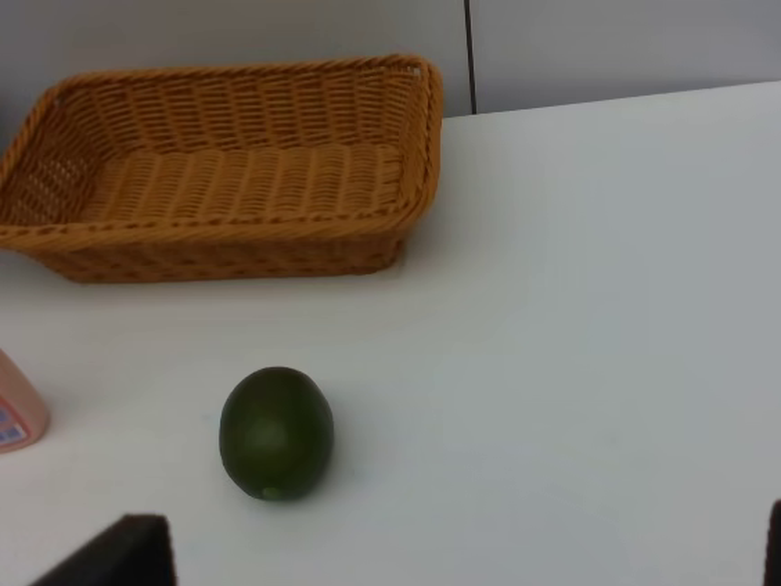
In standard pixel coordinates, does the green avocado have a larger x-coordinate than the bottle at x=22, y=409? -> yes
With left and right reversed by mistake, which of the green avocado or the bottle at x=22, y=409 would be picked as 'the one on the right'? -> the bottle
Does the orange basket at x=263, y=169 come after or before the image centre in a right-to-left scan? -> after
